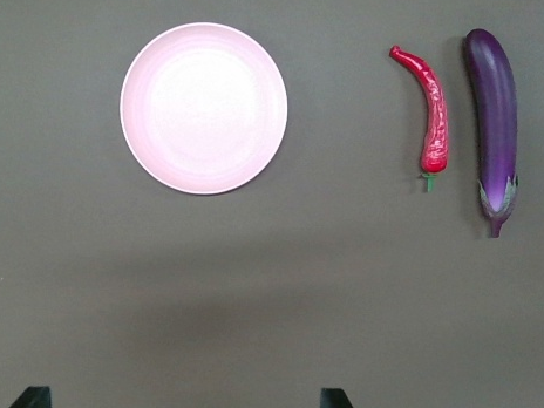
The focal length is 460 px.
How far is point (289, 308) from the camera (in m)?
0.592
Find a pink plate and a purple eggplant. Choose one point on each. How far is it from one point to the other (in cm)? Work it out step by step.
Pink plate: at (203, 93), depth ≈ 54.3 cm
Purple eggplant: at (491, 80), depth ≈ 51.5 cm
Difference in the image plane ≈ 33.0 cm
Depth difference = 54.3 − 51.5 = 2.8 cm
Straight-line distance = √(difference in the image plane² + depth difference²) = √(33.0² + 2.8²) = 33.1 cm
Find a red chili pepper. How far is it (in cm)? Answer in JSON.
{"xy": [437, 133], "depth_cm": 53.5}
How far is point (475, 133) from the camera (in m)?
0.557
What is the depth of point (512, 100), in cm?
51.6
